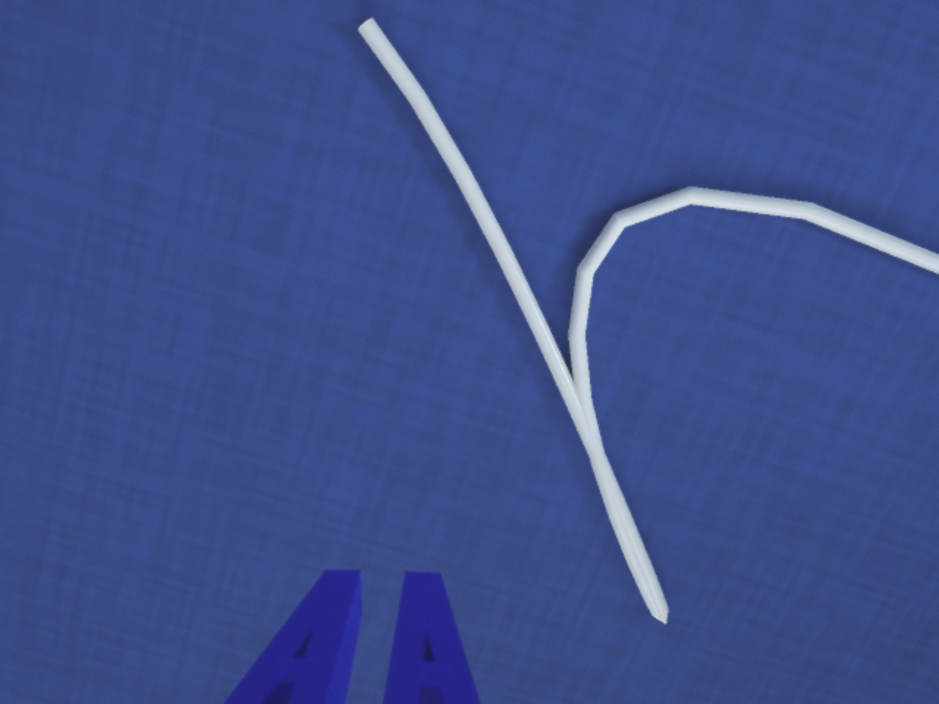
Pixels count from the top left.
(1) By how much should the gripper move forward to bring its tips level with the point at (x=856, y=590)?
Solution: about 12.9 centimetres
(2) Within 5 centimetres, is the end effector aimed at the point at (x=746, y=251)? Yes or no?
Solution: no
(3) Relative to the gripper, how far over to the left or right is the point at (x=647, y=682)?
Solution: right by 6.7 centimetres
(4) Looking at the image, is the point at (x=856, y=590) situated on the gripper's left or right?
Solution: right
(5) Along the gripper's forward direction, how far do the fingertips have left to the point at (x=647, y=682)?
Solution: about 12.7 centimetres
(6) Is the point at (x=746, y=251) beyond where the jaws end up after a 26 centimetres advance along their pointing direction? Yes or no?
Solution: no
